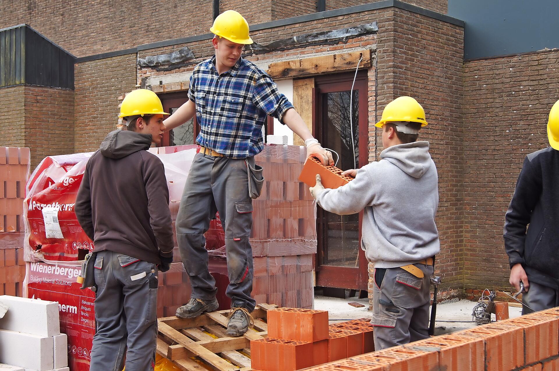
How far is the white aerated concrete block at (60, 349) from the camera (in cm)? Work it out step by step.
Endpoints: (60, 333), (60, 367)
Physical span ≈ 26.9 cm
Span in pixels = 367 − 333 = 34 px
Focal length ≈ 620 px
Depth = focal length × physical span ÷ span in pixels = 620 × 26.9 ÷ 34 = 490.5 cm
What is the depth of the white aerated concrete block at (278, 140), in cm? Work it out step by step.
Endpoints: (266, 139), (287, 140)
Physical span ≈ 20.5 cm
Span in pixels = √((287 − 266)² + (140 − 139)²) = 21 px
Depth = focal length × physical span ÷ span in pixels = 620 × 20.5 ÷ 21 = 605.2 cm
